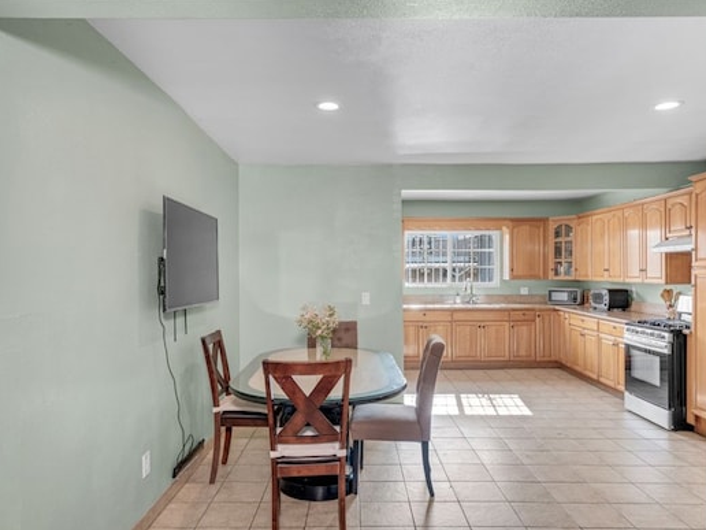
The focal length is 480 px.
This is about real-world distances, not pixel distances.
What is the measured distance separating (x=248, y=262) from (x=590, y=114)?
307cm

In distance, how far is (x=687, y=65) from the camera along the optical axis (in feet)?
7.86

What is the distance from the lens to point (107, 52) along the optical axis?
2.14 m

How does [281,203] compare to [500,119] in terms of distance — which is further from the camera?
[281,203]

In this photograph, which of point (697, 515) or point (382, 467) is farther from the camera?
point (382, 467)

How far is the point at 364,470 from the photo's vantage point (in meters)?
3.32

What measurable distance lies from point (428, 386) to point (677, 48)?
2104 millimetres

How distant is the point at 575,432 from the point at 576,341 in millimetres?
2137

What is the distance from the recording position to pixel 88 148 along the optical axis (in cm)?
202

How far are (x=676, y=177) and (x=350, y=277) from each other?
3270 mm

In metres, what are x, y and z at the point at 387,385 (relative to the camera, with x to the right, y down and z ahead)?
(0.20, 0.70, 2.78)

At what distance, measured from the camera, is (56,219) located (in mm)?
1795

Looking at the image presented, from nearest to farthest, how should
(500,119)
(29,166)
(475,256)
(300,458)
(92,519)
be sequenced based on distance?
(29,166) → (92,519) → (300,458) → (500,119) → (475,256)

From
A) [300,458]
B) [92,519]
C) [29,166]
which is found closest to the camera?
[29,166]

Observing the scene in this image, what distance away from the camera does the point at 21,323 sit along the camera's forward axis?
5.26 feet

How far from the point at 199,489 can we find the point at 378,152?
9.46 ft

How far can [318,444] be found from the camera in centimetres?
241

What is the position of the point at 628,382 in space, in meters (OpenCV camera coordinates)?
(2.71, 1.16, 4.71)

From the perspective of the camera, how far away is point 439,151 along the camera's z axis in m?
4.10

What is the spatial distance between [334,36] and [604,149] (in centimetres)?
298

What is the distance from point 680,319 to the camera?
15.4 feet

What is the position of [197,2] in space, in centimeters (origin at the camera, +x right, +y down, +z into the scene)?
(-43, -72, 132)
